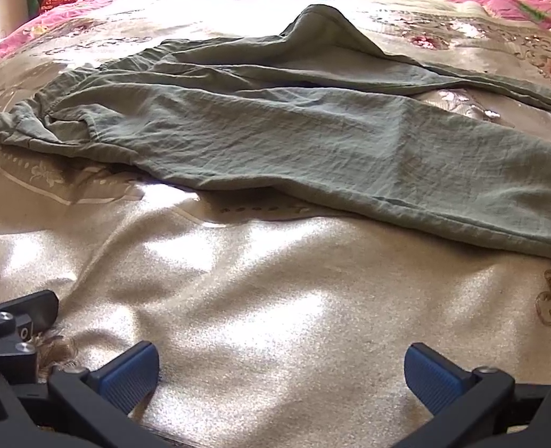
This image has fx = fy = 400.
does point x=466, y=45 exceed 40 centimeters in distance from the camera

yes

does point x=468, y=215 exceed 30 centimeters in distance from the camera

no

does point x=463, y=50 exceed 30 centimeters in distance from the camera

yes

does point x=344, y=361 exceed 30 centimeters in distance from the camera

no

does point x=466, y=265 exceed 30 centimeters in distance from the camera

no

